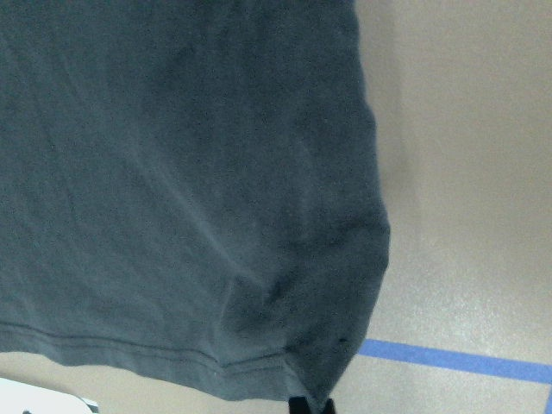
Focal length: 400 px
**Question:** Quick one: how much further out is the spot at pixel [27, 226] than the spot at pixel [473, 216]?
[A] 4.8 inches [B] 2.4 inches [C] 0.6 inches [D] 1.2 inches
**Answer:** B

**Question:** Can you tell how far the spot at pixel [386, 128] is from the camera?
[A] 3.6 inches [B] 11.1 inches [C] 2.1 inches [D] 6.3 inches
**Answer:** D

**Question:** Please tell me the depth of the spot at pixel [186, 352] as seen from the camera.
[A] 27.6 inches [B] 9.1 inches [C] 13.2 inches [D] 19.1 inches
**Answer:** B

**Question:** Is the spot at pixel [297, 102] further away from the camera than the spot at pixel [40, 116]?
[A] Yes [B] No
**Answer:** B

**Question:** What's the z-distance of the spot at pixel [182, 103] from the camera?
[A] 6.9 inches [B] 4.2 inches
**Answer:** A

